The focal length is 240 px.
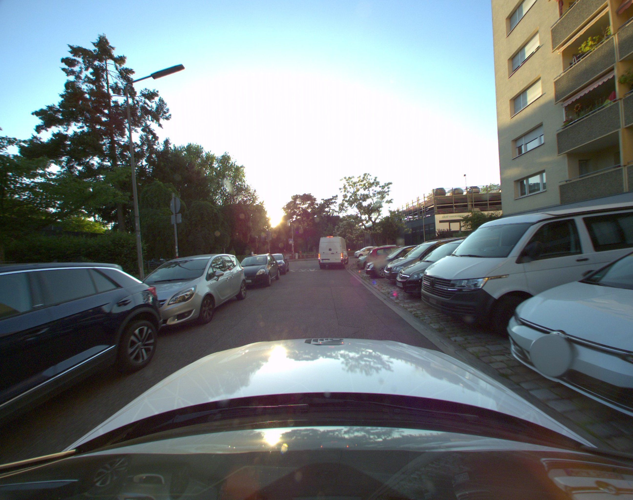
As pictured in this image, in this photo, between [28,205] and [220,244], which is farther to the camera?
[220,244]

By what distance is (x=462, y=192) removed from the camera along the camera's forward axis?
37.7 m

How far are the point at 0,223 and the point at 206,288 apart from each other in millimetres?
9698

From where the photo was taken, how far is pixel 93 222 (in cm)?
2413

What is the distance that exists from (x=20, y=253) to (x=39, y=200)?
3.05 m

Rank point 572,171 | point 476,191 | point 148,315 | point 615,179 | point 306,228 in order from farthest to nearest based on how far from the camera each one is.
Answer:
point 306,228 > point 476,191 > point 572,171 > point 615,179 > point 148,315

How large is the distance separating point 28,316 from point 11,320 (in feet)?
0.47

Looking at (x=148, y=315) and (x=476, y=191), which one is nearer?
(x=148, y=315)

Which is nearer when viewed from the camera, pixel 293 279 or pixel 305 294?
pixel 305 294

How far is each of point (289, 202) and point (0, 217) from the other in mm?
49120

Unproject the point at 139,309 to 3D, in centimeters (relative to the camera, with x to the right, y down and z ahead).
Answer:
(-258, 85, 336)

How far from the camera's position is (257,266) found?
10814 mm

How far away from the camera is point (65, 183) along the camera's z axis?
9.38 metres

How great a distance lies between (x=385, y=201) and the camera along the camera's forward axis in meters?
33.9

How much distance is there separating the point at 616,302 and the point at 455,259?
2.48 meters

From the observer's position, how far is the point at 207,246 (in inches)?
651

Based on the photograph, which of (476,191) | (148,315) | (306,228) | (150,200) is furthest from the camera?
(306,228)

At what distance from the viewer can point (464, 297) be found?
395cm

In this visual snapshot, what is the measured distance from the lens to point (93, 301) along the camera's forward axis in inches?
108

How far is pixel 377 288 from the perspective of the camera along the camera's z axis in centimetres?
938

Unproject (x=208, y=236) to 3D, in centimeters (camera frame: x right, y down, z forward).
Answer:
(-782, -83, 1650)

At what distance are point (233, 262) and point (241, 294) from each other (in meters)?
1.06

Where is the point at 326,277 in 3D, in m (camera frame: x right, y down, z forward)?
(0.32, 1.62, 13.42)
